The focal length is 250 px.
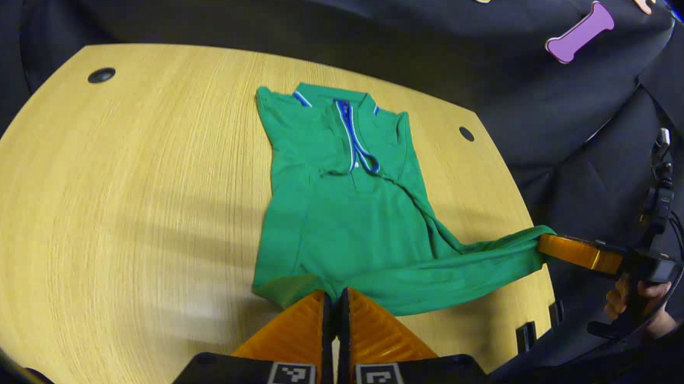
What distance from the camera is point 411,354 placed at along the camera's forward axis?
0.073m

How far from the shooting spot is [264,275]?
21.4 centimetres

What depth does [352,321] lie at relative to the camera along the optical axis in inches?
4.01

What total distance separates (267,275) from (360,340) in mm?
152

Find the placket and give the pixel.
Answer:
[354,144]

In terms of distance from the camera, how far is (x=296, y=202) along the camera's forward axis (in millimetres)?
265

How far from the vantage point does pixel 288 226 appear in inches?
9.76

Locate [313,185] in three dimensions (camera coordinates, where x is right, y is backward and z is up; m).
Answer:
(-0.033, -0.282, 0.008)

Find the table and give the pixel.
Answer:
(110, 213)

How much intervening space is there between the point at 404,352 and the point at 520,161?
33.57 inches

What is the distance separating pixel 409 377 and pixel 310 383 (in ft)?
0.100

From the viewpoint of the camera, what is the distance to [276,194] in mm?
262

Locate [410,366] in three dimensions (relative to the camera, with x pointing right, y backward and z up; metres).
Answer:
(0.022, -0.059, -0.065)

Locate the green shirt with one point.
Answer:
(348, 221)

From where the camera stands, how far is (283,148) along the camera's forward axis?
291mm

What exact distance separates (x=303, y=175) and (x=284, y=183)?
1.02 inches

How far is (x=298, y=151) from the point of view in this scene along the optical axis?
29.7cm
